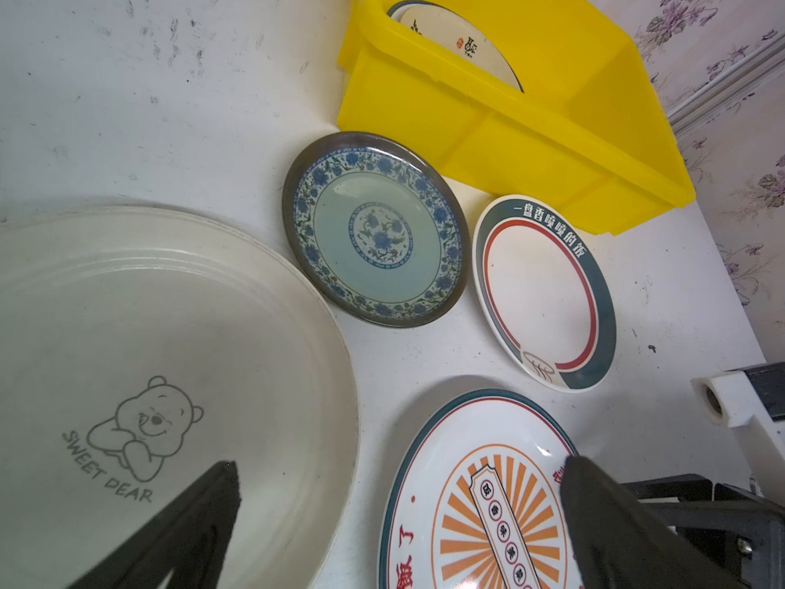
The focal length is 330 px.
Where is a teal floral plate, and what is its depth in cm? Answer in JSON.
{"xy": [374, 222], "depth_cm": 25.9}
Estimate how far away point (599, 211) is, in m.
0.361
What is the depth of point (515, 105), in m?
0.238
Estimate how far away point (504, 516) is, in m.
0.226
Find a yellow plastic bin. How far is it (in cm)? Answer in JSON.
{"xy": [576, 144], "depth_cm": 26.9}
